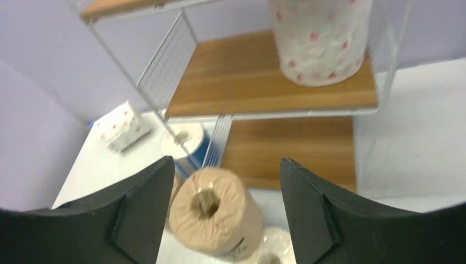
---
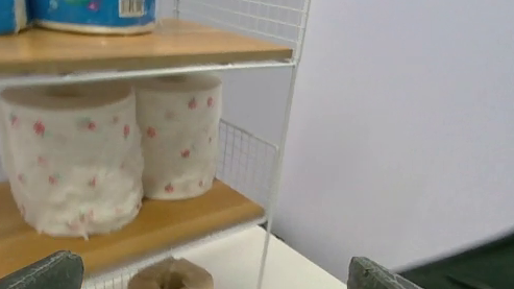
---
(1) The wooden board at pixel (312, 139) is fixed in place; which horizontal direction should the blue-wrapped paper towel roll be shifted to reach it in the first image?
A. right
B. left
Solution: A
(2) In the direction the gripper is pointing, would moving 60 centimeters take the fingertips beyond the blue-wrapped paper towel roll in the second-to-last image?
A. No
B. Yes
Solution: B
